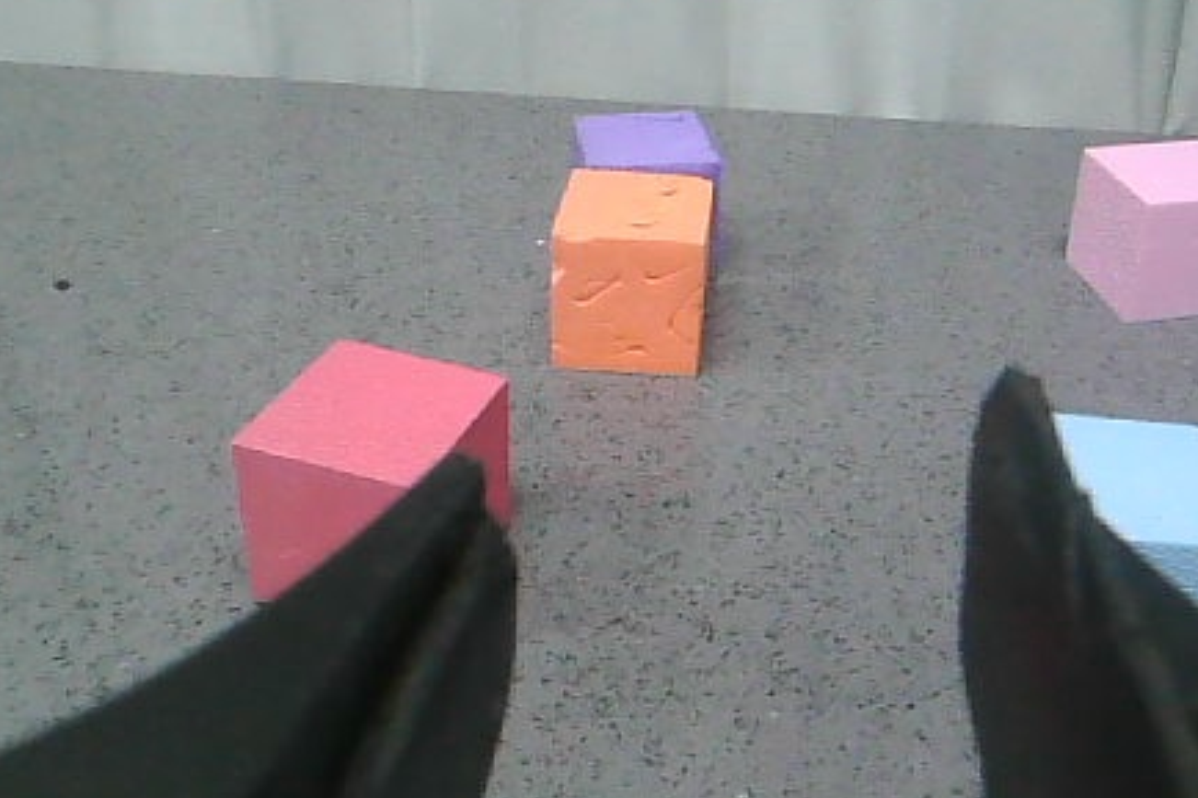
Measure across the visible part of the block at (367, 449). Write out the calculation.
Actual size ~ 8.2 cm
Edges: (240, 491), (508, 404)
Apparent size = sqrt((508 - 240)**2 + (491 - 404)**2) = 282 px
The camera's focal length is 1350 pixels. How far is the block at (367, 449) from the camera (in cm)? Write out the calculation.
Distance from the camera = focal length * actual size / apparent size = 1350 * 8.2 / 282 = 39.3 cm
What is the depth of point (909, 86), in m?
0.799
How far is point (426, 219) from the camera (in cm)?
66.0
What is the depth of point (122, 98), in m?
0.771
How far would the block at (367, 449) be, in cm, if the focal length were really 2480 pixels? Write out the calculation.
Distance from the camera = focal length * actual size / apparent size = 2480 * 8.2 / 282 = 72.1 cm
